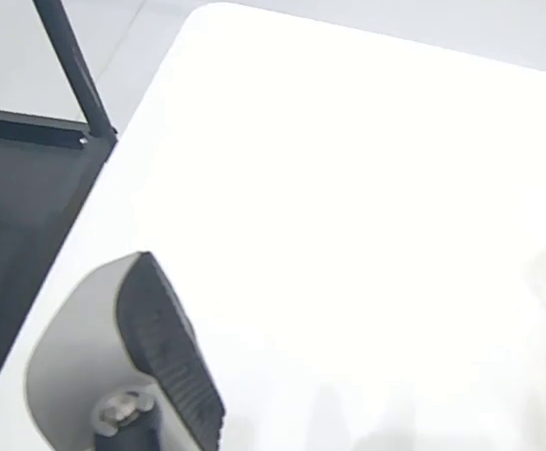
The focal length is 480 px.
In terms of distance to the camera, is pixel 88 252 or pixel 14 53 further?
pixel 14 53

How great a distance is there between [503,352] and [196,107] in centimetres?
27.6

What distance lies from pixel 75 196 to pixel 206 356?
0.431m

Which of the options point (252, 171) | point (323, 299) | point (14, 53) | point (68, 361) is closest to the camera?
point (68, 361)

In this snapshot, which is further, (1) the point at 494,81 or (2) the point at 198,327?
(1) the point at 494,81

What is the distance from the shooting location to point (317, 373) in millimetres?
259

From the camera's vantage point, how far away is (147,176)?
34.2 centimetres

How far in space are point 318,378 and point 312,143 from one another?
174 millimetres

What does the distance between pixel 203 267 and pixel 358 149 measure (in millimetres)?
142

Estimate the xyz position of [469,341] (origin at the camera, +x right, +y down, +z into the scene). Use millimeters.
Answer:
(115, 69, 264)

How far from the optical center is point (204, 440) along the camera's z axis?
0.102 metres

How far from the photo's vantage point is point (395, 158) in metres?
0.348

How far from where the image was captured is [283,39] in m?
0.422

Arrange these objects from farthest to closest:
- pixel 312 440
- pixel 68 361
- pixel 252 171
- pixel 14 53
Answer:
pixel 14 53 → pixel 252 171 → pixel 312 440 → pixel 68 361

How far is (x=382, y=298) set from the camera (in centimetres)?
28.4

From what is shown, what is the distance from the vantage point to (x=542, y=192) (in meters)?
0.326

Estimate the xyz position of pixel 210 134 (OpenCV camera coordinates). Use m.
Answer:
(-0.043, -0.064, 0.363)

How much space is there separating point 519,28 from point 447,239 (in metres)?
1.631

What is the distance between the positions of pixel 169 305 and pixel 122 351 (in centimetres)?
2.3

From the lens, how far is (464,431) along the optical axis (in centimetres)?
23.5

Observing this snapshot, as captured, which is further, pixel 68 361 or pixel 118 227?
pixel 118 227

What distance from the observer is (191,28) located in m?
0.430

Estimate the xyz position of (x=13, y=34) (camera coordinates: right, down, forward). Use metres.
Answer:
(-0.673, -0.500, 1.463)
